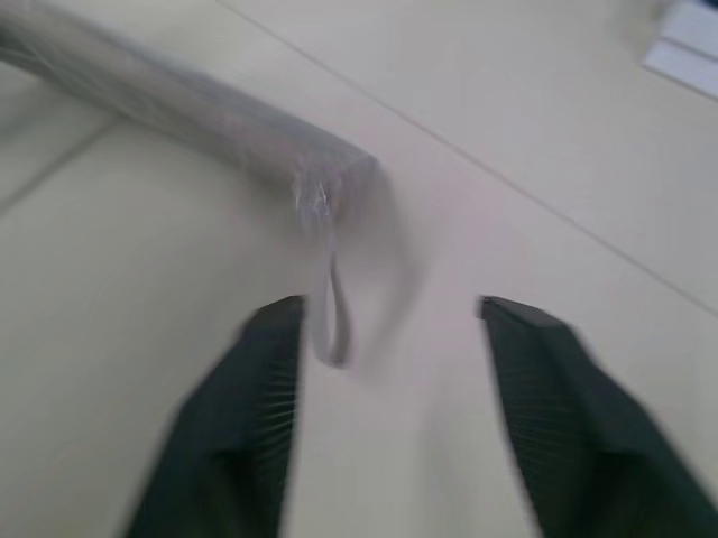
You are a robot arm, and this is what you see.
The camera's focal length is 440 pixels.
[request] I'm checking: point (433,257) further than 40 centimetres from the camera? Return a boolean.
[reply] False
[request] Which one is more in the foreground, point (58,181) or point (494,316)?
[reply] Point (494,316)
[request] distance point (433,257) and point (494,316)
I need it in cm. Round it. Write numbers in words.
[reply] Fourteen centimetres
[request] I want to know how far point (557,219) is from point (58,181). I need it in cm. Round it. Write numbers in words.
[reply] Twenty-eight centimetres
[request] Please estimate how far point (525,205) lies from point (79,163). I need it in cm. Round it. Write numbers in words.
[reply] Twenty-five centimetres
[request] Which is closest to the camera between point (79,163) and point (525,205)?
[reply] Point (79,163)
